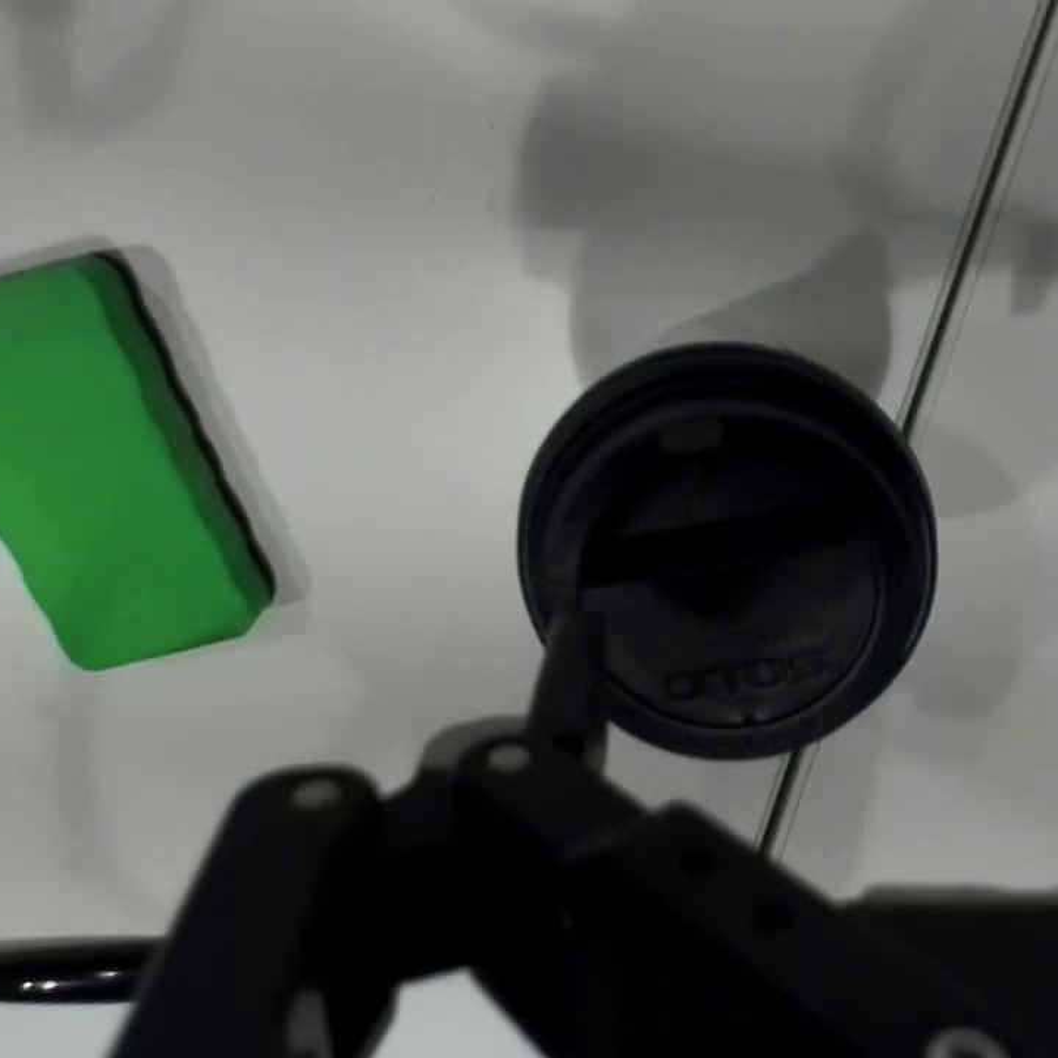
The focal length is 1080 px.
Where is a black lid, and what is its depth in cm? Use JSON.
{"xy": [723, 509], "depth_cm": 18.6}
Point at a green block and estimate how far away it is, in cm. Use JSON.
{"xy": [31, 357], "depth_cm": 26.2}
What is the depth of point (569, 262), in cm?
27.4
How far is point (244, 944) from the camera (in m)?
0.09
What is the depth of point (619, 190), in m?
0.27
